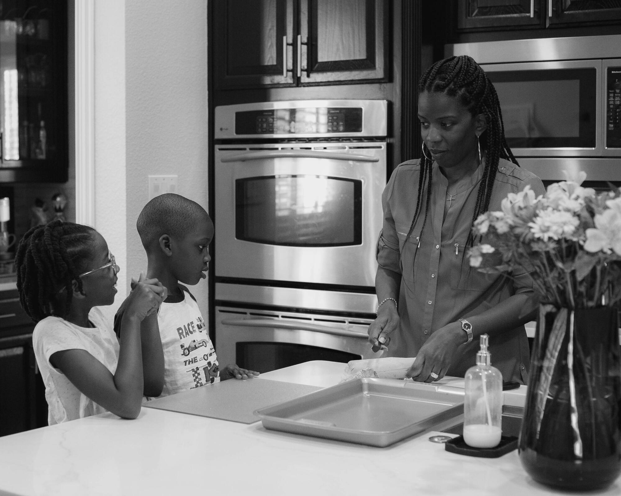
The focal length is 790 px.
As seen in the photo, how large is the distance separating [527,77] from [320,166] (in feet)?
2.49

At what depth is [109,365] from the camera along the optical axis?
1.63 metres

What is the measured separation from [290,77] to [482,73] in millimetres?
1217

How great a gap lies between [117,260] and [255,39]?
0.97 meters

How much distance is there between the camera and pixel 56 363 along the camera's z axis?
1456 millimetres

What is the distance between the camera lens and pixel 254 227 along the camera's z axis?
9.82 feet

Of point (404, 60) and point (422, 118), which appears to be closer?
point (422, 118)

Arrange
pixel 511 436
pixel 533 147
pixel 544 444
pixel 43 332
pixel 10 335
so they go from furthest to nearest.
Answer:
pixel 10 335 > pixel 533 147 > pixel 43 332 > pixel 511 436 > pixel 544 444

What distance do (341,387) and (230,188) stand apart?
165cm

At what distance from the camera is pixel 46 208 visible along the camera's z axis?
3.80m

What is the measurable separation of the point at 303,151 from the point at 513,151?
0.73 meters

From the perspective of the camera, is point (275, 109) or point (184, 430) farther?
point (275, 109)

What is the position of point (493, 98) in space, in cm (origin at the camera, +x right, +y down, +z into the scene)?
(41, -34, 180)

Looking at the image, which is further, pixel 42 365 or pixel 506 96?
pixel 506 96

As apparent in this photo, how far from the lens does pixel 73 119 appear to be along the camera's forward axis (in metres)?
3.66

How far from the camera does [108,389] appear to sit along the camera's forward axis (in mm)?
1397

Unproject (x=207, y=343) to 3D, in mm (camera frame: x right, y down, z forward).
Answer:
(-230, 214, 1771)

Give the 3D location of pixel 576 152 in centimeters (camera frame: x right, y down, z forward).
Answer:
(86, -31, 258)

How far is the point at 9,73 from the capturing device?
3463 mm

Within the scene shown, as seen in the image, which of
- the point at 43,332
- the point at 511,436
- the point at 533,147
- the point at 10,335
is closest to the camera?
the point at 511,436

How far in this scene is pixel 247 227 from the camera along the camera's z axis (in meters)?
3.01

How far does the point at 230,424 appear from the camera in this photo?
1342 mm

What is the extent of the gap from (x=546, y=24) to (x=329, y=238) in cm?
102
